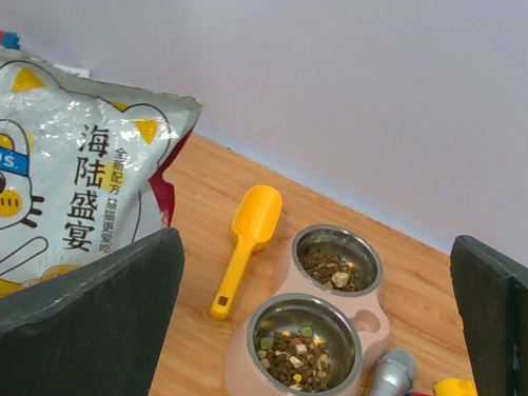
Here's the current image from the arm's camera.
To be in line with the bag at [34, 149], the fingertips should slide 23 centimeters to the left.
